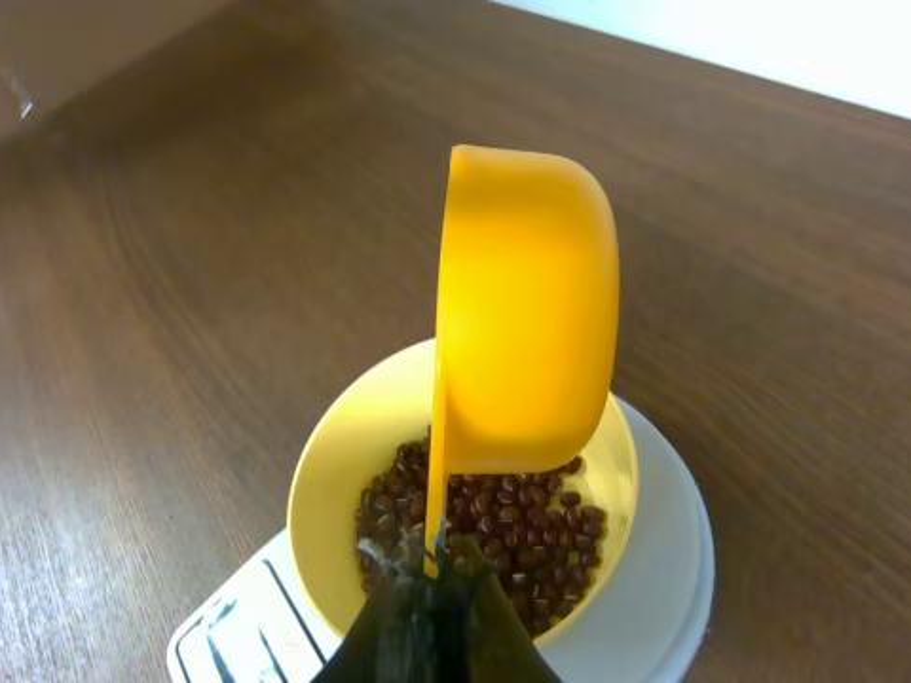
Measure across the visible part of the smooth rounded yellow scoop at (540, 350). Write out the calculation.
Physical size ≈ 2.8 cm
Edge pixels: (437, 345), (613, 354)
Size in the image = √((613 − 437)² + (354 − 345)²) = 176 px
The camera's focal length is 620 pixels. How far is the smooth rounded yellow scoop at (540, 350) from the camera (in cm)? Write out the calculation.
Depth = focal length × physical size ÷ size in the image = 620 × 2.8 ÷ 176 = 9.9 cm
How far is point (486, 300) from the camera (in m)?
0.094
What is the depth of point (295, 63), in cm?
64.3
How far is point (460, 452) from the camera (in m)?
0.099
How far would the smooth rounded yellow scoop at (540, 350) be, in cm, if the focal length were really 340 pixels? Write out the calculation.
Depth = focal length × physical size ÷ size in the image = 340 × 2.8 ÷ 176 = 5.4 cm
